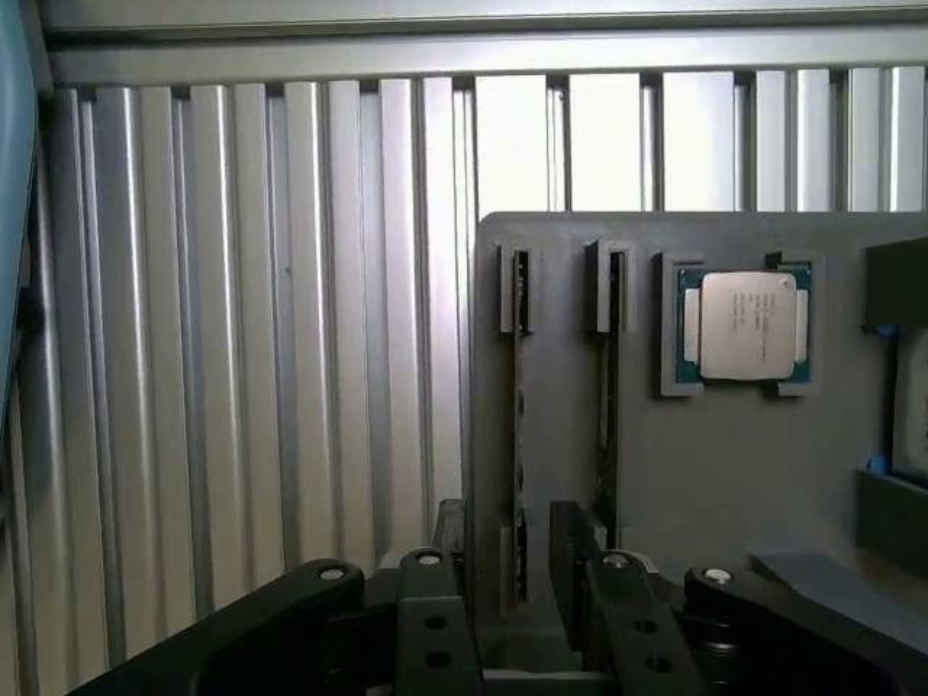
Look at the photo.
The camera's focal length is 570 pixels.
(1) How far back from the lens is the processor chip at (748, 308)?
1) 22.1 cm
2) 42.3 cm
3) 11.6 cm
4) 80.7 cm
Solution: 1
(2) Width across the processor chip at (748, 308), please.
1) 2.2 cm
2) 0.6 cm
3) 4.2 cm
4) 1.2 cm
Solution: 3
